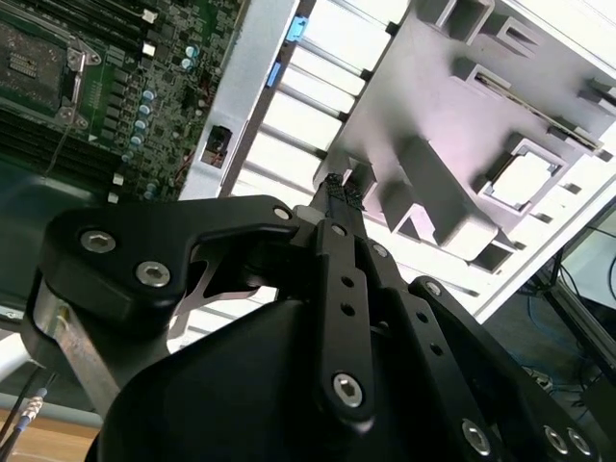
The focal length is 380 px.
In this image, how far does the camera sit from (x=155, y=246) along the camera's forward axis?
79 millimetres

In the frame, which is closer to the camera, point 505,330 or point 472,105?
point 472,105

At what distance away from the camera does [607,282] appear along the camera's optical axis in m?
1.428

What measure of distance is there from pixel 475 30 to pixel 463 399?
0.271 meters

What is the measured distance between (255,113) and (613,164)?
352mm

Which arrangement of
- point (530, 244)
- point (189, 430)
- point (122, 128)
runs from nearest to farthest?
point (189, 430) → point (122, 128) → point (530, 244)

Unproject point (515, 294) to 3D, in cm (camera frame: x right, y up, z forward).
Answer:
(89.4, -27.7, 162.1)

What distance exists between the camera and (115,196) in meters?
0.333

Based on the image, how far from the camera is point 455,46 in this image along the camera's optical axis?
304 mm

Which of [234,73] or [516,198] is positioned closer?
[234,73]

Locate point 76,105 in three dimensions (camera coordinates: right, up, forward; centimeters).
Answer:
(-18.4, 9.9, 30.3)

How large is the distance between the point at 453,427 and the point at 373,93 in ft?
0.986

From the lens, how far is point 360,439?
62mm

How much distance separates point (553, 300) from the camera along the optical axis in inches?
43.89

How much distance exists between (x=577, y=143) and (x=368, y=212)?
0.191 metres

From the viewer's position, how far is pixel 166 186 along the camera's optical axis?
0.348 meters

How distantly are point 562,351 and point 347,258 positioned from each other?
7.258 ft

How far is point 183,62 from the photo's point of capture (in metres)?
0.282

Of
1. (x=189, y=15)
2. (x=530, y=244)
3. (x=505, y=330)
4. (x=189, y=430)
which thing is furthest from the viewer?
(x=505, y=330)

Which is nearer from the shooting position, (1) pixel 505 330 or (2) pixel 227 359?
(2) pixel 227 359

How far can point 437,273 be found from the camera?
17.56 inches

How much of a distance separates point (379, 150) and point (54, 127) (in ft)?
0.919

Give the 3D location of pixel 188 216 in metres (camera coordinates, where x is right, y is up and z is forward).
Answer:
(-0.029, 0.003, 0.093)
